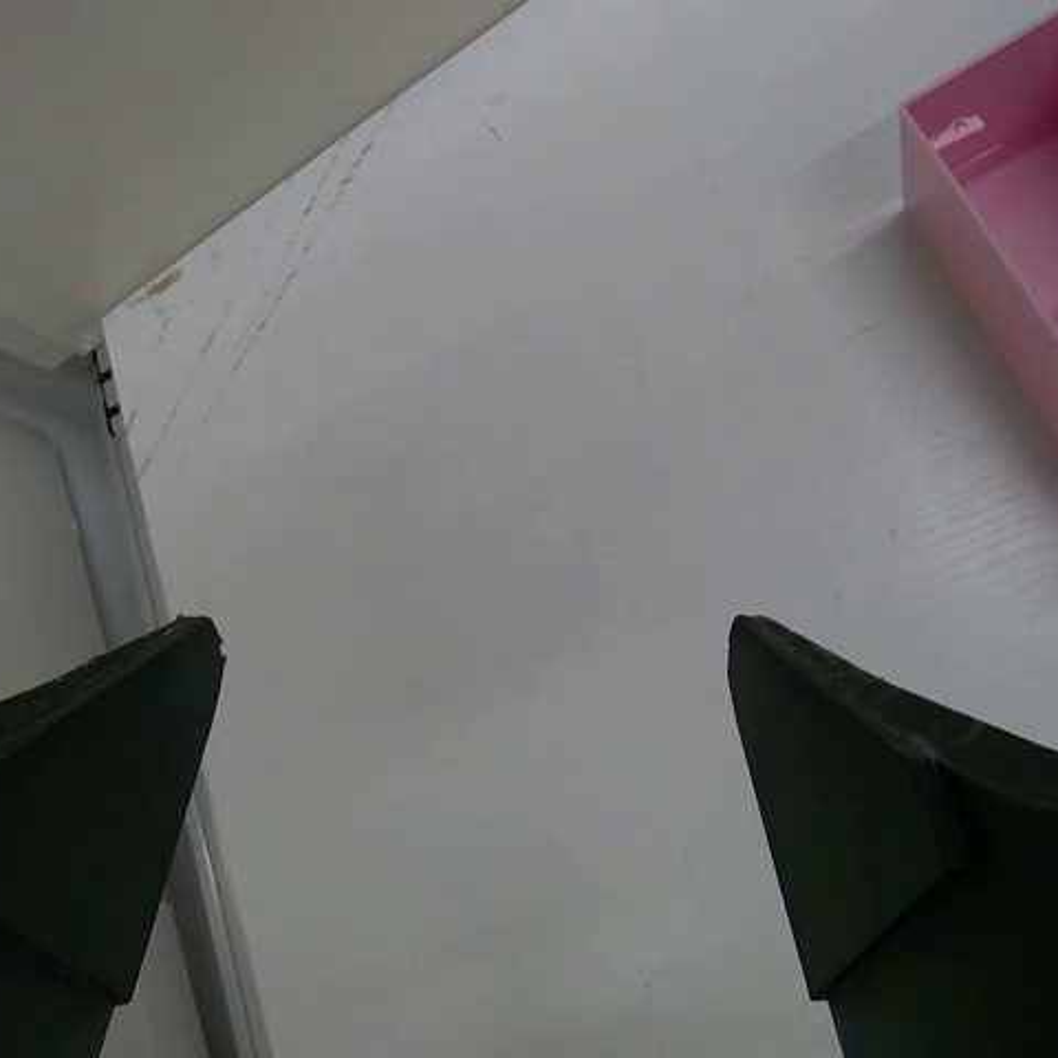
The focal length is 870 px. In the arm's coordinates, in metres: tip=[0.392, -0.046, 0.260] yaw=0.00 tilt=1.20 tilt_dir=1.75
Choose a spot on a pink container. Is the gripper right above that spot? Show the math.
Pink container: at (1054, 153)
Going straight down, the gripper lands at: (733, 718)
Offset right in the image ≈ 0.149 m
Offset up in the image ≈ 0.221 m
Image right, in the arm's axes = (cos(yaw), sin(yaw)) = (cos(0.00), sin(0.00)) = (1.000, 0.000)
Image up, in the arm's axes = (-sin(yaw), cos(yaw)) = (0.000, 1.000)
Move = offset right · image right + offset up · image up = 0.149 · (1.000, 0.000) + 0.221 · (0.000, 1.000) = (0.149, 0.221) m
Goal = tip + move = (0.392, -0.046) + (0.149, 0.221) = (0.541, 0.175) m
Distance to move = √(0.149² + 0.221²) = 0.267 m
Lined up (within 0.02 m)? 0.267 ≥ 0.02, so no
